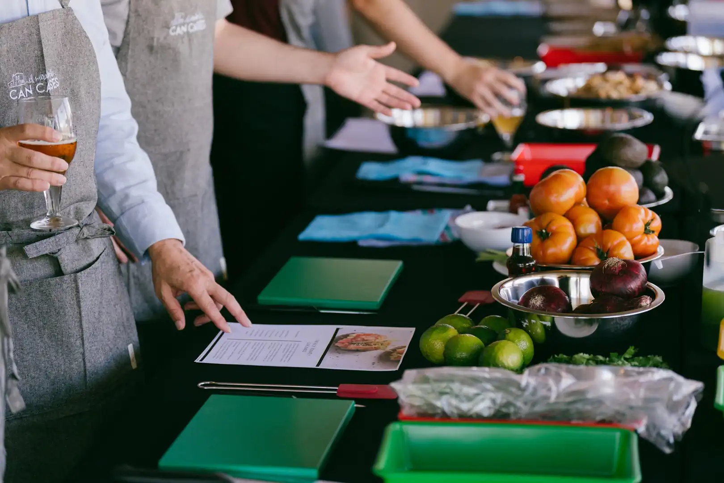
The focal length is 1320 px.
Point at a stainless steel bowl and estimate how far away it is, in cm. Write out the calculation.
Position in the image: (577, 298)
Edge pixels: (493, 287), (638, 319)
Size in the image = √((638 - 493)² + (319 - 287)²) = 148 px
True size ≈ 19.8 cm
Depth = focal length · true size / size in the image = 1320 · 19.8 / 148 = 176.6 cm
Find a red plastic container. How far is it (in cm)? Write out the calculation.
Position in the image: (557, 155)
Edge pixels: (512, 160), (659, 148)
Size in the image = √((659 - 512)² + (160 - 148)²) = 147 px
True size ≈ 30.0 cm
Depth = focal length · true size / size in the image = 1320 · 30.0 / 147 = 269.4 cm
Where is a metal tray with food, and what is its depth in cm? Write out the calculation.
Position in the image: (591, 266)
Edge pixels: (505, 253), (663, 255)
Size in the image = √((663 - 505)² + (255 - 253)²) = 158 px
True size ≈ 23.4 cm
Depth = focal length · true size / size in the image = 1320 · 23.4 / 158 = 195.5 cm
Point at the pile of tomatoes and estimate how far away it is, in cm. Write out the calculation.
Position in the image: (590, 218)
Edge pixels: (533, 213), (659, 223)
Size in the image = √((659 - 533)² + (223 - 213)²) = 126 px
True size ≈ 19.1 cm
Depth = focal length · true size / size in the image = 1320 · 19.1 / 126 = 200.1 cm
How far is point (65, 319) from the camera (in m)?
1.960
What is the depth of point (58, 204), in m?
1.941
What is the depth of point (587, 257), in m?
1.950
